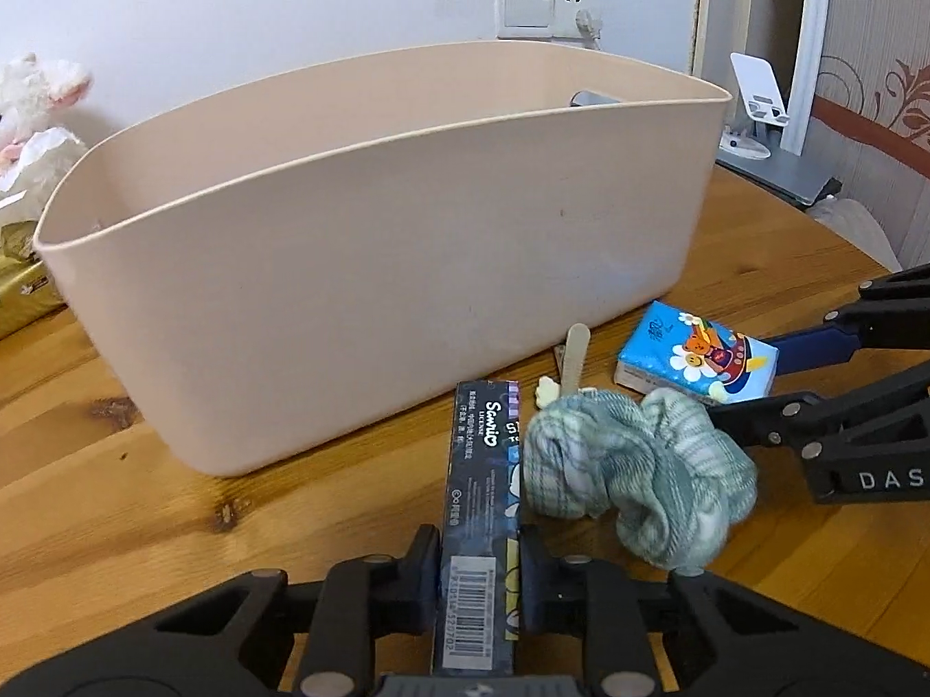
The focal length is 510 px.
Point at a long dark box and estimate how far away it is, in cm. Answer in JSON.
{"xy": [482, 488], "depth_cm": 13.4}
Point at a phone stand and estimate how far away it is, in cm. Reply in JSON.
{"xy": [761, 89], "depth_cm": 50.5}
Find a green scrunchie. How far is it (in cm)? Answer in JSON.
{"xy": [637, 474], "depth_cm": 12.9}
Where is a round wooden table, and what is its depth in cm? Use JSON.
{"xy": [101, 502], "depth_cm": 18.2}
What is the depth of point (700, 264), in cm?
29.7
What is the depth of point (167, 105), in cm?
41.0
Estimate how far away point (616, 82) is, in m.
0.251
